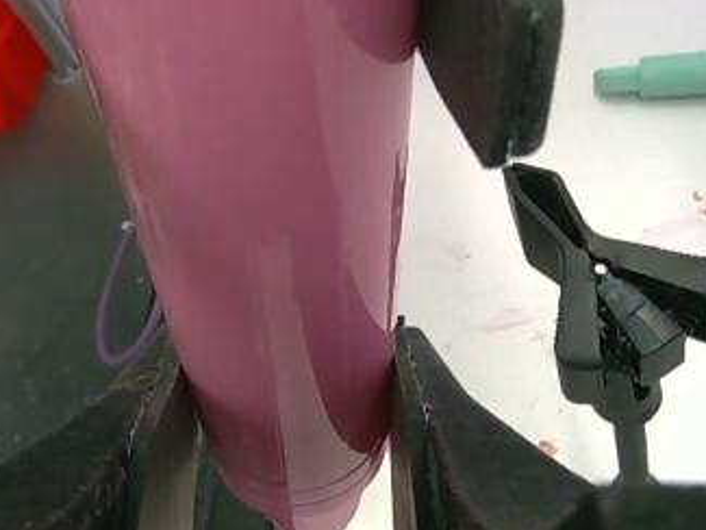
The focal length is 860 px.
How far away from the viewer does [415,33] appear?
85 mm

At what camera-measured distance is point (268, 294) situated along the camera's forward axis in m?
0.095

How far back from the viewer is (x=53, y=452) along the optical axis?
0.297 feet

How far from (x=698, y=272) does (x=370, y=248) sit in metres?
0.167

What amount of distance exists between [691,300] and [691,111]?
18.52 inches

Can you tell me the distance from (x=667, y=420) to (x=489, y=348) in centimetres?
12.3

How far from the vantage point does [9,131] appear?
90.6 centimetres

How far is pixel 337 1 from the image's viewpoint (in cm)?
6.8

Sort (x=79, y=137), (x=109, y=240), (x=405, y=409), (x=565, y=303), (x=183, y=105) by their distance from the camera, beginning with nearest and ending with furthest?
(x=183, y=105) → (x=405, y=409) → (x=565, y=303) → (x=109, y=240) → (x=79, y=137)

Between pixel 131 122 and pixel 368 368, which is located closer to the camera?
pixel 131 122

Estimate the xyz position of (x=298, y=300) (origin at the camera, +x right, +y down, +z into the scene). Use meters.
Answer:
(-0.006, 0.004, 0.098)

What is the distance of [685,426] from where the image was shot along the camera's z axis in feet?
1.713

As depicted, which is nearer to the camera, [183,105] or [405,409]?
[183,105]

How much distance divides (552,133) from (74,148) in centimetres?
47.4

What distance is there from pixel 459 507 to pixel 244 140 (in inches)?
1.43

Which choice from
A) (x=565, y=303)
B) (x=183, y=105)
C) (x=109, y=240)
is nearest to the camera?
(x=183, y=105)

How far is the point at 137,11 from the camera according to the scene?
64 millimetres

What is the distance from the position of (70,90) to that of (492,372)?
23.10 inches

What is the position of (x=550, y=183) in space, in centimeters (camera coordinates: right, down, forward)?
(6.1, -2.6, 26.6)

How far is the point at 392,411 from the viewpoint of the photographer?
0.443 ft

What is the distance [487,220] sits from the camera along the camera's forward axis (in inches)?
25.83

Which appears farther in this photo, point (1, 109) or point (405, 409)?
point (1, 109)

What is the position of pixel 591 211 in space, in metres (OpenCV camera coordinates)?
(0.176, -0.040, 0.631)
